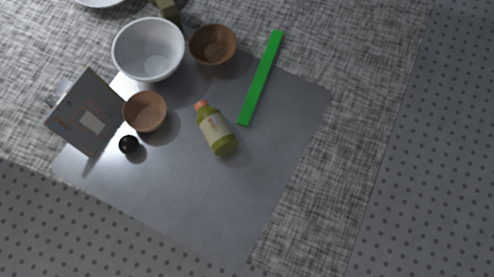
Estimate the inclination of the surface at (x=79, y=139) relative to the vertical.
about 26 degrees
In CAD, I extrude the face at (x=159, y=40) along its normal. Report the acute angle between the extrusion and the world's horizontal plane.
about 35 degrees
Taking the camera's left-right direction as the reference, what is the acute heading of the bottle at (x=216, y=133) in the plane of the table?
about 60 degrees
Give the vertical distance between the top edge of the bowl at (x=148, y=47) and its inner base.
about 7.7 cm
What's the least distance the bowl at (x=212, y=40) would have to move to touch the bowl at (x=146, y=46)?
about 1.6 cm
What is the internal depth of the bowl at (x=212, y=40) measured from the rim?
about 3.7 cm
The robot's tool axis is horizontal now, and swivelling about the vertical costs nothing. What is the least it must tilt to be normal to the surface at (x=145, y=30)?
about 26 degrees
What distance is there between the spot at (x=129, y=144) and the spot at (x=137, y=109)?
about 9.5 cm
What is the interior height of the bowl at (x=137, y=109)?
about 3.6 cm
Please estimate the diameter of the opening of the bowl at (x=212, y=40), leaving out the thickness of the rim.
about 10.0 cm
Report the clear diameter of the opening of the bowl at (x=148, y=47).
about 14.3 cm
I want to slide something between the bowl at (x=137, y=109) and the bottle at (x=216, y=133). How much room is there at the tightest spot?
about 5.6 cm
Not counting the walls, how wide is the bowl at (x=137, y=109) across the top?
about 8.7 cm
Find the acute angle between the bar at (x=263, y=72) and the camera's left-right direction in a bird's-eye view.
about 70 degrees
